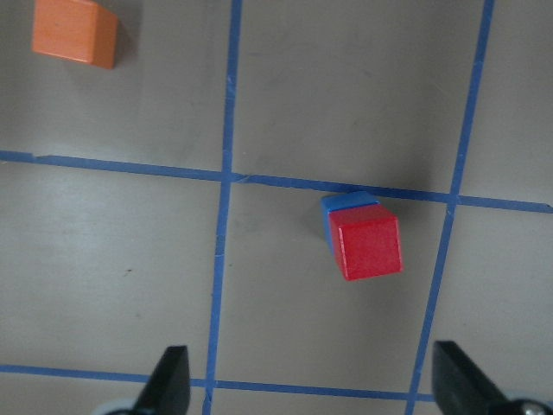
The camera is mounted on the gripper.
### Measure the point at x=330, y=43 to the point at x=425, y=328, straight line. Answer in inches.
13 inches

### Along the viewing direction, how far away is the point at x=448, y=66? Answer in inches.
15 inches

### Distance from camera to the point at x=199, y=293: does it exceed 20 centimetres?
Yep

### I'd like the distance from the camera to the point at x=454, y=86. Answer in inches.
15 inches

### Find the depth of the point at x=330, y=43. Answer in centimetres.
38 centimetres

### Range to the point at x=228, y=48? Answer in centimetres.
38 centimetres

